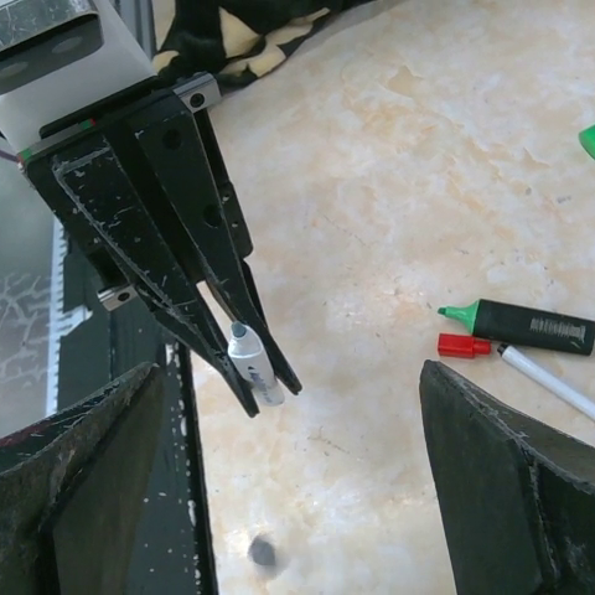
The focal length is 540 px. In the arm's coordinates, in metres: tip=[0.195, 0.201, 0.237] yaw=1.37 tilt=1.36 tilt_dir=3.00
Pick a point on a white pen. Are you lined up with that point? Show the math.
White pen: pixel (523, 365)
Spot straight below the gripper: (400, 492)
Offset right in the image ≈ 0.087 m
Offset up in the image ≈ 0.072 m
Image right, in the arm's axes = (cos(yaw), sin(yaw)) = (cos(1.37), sin(1.37)) = (0.199, 0.980)
Image up, in the arm's axes = (-sin(yaw), cos(yaw)) = (-0.980, 0.199)
Move = offset right · image right + offset up · image up = 0.087 · (0.199, 0.980) + 0.072 · (-0.980, 0.199) = (-0.053, 0.100) m
Goal = tip + move = (0.195, 0.201) + (-0.053, 0.100) = (0.142, 0.301) m
Length of the move = √((-0.053)² + 0.100²) = 0.113 m
Lined up (within 0.02 m)? 0.113 ≥ 0.02, so no
